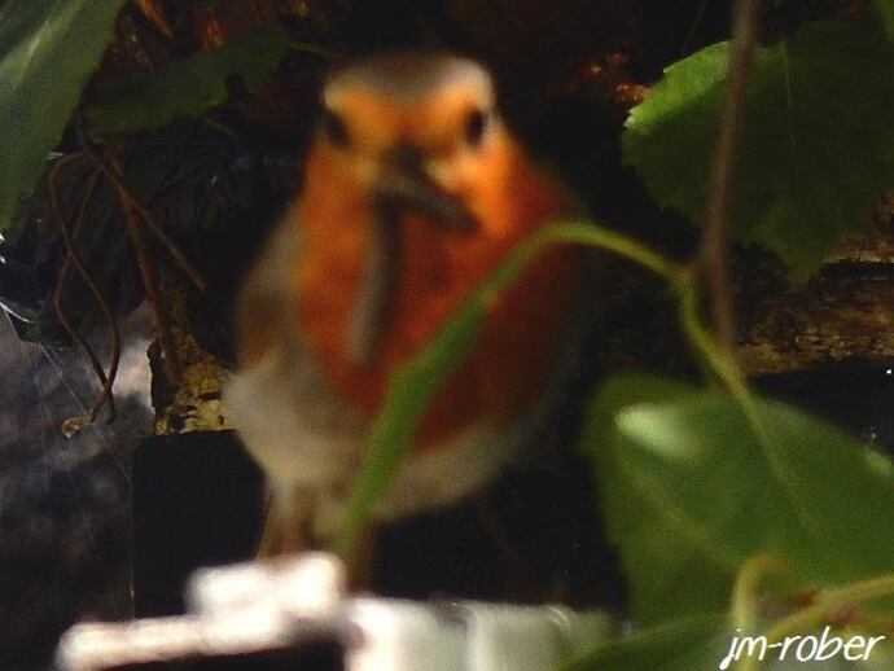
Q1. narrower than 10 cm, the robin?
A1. Yes

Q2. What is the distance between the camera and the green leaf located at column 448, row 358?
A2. 29.2 cm

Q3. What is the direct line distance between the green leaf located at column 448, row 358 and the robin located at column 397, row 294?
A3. 6.0 cm

